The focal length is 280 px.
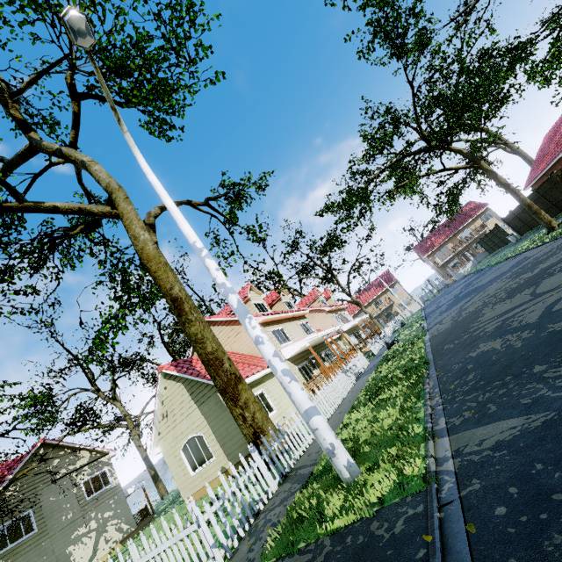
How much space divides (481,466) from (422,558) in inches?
41.6

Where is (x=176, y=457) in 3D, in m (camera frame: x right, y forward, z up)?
(-5.61, 15.02, -9.41)

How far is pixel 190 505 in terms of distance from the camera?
4.96 metres

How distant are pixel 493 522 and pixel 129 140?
8.33m

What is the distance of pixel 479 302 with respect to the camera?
37.6 feet

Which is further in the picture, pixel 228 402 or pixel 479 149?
pixel 479 149

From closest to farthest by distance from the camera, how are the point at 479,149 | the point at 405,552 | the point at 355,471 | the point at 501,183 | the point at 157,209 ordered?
the point at 405,552 < the point at 355,471 < the point at 157,209 < the point at 501,183 < the point at 479,149

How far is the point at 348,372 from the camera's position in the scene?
14492 millimetres

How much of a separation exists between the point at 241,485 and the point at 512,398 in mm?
5229

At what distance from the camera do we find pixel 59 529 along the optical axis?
62.2 ft

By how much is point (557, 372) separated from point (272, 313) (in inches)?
687

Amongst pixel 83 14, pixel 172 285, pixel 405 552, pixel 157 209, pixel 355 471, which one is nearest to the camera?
pixel 405 552

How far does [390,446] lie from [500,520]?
8.13 ft

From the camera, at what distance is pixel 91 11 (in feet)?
44.2

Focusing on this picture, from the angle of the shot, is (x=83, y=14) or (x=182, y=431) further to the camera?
(x=182, y=431)

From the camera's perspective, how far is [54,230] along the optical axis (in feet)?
47.4

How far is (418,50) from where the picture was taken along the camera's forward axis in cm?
2803

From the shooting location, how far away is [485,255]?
41.5m

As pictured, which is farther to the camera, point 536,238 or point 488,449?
point 536,238

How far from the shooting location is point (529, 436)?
2.65 m

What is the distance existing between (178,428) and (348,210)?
19187 millimetres

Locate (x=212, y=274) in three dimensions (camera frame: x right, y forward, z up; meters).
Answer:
(-1.30, 5.38, 0.13)

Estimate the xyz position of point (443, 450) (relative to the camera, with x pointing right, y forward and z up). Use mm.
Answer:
(2010, 3467, -2096)
